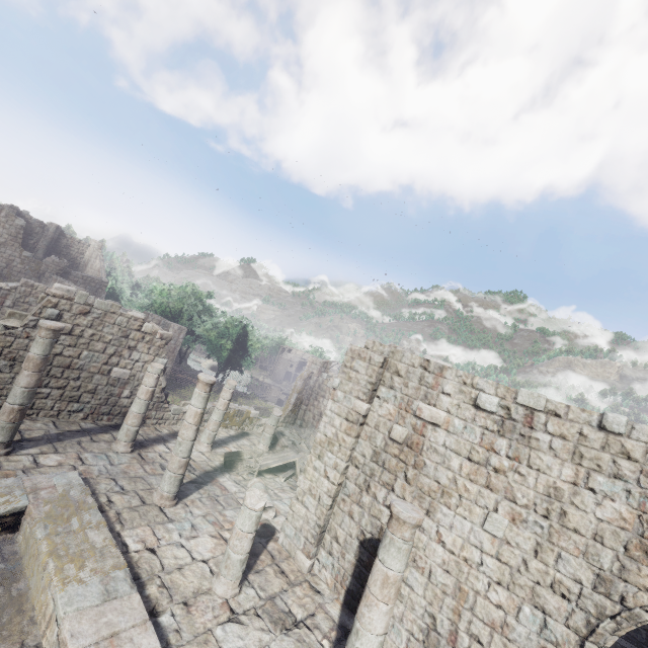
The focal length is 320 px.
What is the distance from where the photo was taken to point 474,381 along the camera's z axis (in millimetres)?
8250

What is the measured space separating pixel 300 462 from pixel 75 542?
1208cm

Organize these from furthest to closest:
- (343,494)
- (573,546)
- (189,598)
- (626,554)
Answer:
1. (343,494)
2. (189,598)
3. (573,546)
4. (626,554)

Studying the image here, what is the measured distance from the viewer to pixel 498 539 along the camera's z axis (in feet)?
23.2

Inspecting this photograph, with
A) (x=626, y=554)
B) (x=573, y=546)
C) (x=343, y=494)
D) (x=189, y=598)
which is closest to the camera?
(x=626, y=554)

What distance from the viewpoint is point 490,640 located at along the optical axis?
666cm

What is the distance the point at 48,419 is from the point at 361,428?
1170 cm

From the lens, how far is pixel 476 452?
25.5ft

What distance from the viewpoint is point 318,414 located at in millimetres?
22234

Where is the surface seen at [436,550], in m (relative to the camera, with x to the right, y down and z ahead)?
(2.67, 5.34, 7.65)

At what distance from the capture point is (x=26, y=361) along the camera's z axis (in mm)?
9453

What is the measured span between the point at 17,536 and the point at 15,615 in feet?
7.17

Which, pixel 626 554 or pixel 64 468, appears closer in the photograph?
pixel 626 554

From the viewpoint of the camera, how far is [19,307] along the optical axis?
65.2ft

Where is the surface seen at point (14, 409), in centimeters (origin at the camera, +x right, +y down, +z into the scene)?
(-892, 247, 934)

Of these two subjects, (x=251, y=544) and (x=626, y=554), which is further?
(x=251, y=544)

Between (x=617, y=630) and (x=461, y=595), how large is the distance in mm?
2645

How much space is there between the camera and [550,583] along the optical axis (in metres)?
6.40

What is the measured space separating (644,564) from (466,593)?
334 centimetres

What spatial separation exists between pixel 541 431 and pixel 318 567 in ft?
23.3

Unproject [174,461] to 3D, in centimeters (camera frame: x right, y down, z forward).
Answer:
(-448, 411, 971)

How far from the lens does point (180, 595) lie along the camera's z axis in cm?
695

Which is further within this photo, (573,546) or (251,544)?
(251,544)
